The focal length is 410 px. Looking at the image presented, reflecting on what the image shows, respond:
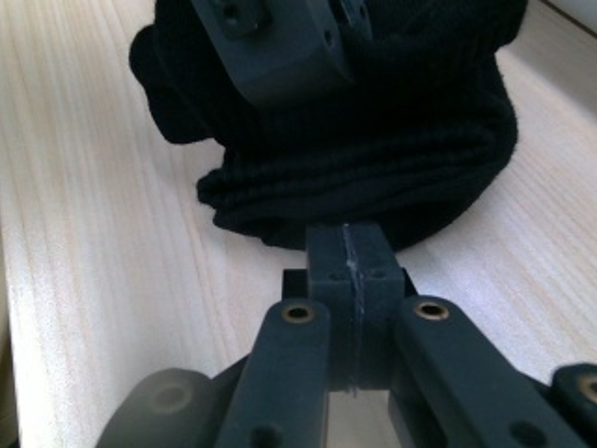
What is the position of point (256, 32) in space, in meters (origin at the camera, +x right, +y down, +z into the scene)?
(-0.008, -0.035, 0.074)

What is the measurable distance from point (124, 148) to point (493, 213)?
0.420 ft

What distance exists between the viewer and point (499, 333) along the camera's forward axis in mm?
101

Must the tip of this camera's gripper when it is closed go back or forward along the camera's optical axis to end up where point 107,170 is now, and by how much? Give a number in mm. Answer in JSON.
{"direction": "forward", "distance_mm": 34}

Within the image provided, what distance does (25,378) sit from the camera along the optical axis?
0.112 metres

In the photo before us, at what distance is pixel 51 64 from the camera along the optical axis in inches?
7.16

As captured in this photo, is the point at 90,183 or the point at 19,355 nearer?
the point at 19,355

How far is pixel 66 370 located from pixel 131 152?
0.076 meters

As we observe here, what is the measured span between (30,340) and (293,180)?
9.0 centimetres

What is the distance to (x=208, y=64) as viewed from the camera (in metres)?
0.085

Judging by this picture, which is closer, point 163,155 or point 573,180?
point 573,180

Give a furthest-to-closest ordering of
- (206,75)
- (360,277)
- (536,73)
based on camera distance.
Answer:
(536,73), (206,75), (360,277)

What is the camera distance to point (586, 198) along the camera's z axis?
0.114 meters

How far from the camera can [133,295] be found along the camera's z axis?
0.120 metres

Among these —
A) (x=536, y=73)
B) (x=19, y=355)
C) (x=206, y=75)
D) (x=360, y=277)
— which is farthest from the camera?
(x=536, y=73)

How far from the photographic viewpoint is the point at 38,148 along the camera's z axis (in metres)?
0.157

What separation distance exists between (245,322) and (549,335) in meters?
0.078

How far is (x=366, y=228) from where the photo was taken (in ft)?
0.274

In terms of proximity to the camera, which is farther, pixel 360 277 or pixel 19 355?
pixel 19 355

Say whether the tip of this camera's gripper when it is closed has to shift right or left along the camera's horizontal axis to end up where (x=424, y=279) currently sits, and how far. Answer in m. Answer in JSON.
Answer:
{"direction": "right", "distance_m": 0.024}

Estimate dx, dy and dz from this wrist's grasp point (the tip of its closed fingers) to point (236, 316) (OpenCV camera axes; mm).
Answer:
(-27, 19, 0)

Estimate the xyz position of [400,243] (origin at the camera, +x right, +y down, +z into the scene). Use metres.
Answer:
(0.028, 0.005, 0.112)

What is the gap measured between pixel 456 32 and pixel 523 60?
0.286ft

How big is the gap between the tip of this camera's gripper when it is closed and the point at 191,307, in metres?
0.044

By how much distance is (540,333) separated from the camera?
0.099m

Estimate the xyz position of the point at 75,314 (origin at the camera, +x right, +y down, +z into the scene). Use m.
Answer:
(-0.066, 0.027, 0.120)

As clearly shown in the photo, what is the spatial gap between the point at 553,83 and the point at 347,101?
0.313 feet
